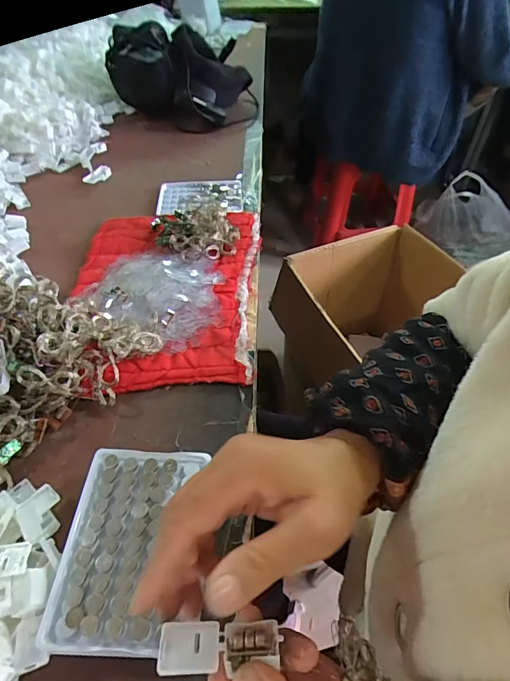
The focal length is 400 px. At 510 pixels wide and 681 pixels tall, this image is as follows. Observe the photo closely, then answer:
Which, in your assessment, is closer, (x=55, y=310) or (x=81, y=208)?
(x=55, y=310)

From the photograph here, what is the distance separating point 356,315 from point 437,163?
2.046 ft

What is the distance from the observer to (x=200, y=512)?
19.6 cm

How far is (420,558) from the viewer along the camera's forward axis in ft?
0.725

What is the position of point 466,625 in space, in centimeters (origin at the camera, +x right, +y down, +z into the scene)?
(9.7, 13.1, 18.5)

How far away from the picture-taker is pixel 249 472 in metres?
0.205

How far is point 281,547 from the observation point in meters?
0.186

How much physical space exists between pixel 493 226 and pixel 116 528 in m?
1.683

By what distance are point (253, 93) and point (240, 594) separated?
1.045m

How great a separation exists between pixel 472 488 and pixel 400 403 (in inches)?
2.88

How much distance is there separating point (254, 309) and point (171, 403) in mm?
153

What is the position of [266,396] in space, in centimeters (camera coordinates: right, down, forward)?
(2.9, 14.3, 102.0)

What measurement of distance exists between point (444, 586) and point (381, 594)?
83 millimetres

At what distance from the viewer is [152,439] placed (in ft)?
1.225

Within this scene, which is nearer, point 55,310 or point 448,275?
point 55,310

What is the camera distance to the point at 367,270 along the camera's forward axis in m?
1.006

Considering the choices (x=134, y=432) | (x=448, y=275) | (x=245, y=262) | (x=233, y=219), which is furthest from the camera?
(x=448, y=275)

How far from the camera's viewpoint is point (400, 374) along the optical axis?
0.277 metres

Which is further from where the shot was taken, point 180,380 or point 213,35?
point 213,35

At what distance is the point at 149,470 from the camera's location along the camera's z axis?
0.317m

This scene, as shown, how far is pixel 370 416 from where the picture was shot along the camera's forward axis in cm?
24.3

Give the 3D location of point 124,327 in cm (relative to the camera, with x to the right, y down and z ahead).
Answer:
(-14.0, -1.5, 43.3)

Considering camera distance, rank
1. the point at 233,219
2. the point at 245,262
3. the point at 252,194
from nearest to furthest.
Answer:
1. the point at 245,262
2. the point at 233,219
3. the point at 252,194
